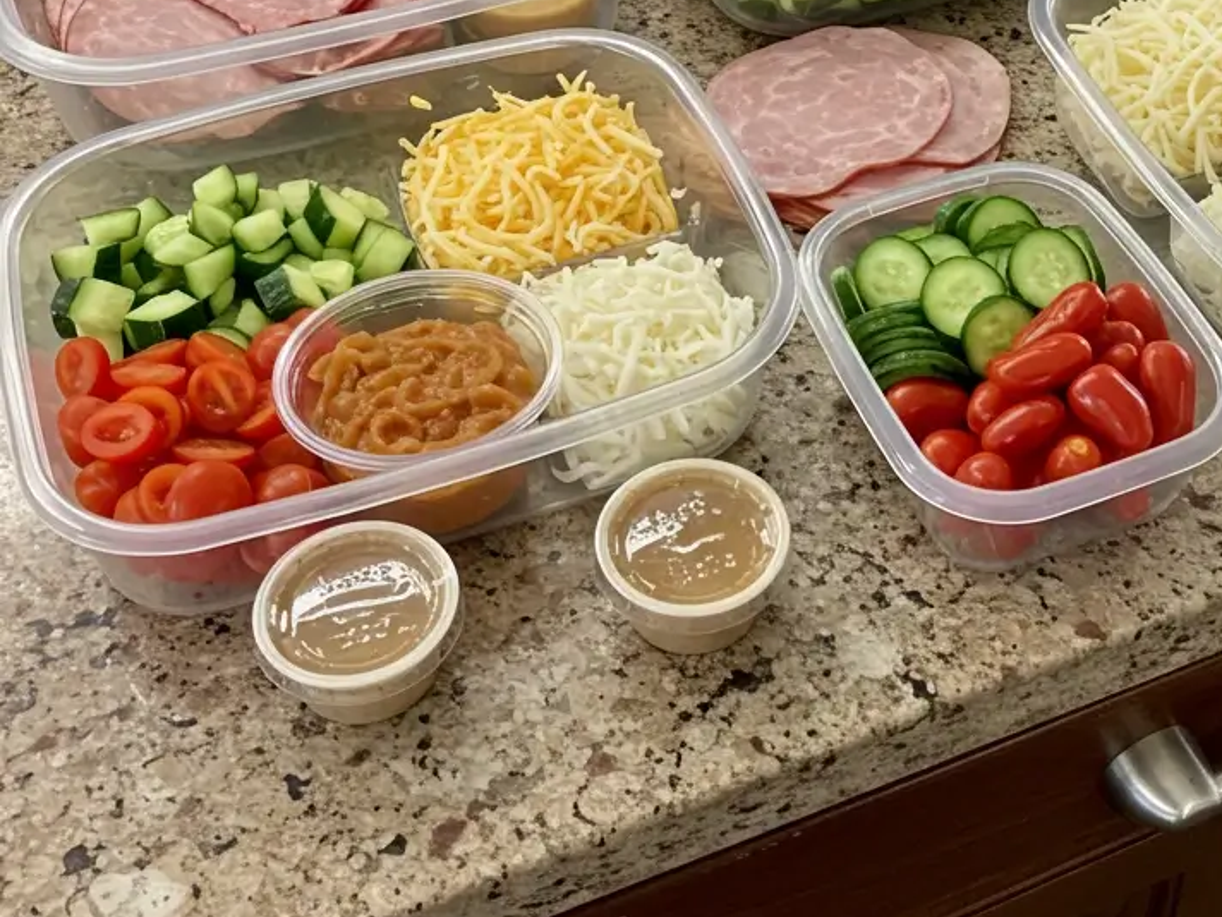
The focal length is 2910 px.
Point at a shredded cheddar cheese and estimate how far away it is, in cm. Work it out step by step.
Pixel: (532, 182)
Edge pixels: (404, 201), (659, 165)
Apparent size = √((659 - 404)² + (201 - 165)²) = 258 px
Actual size ≈ 9.9 cm
Distance = focal length × actual size / apparent size = 2910 × 9.9 / 258 = 111.7 cm
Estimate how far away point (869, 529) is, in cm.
105.2
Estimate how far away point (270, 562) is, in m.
1.005
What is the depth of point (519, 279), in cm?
109.1
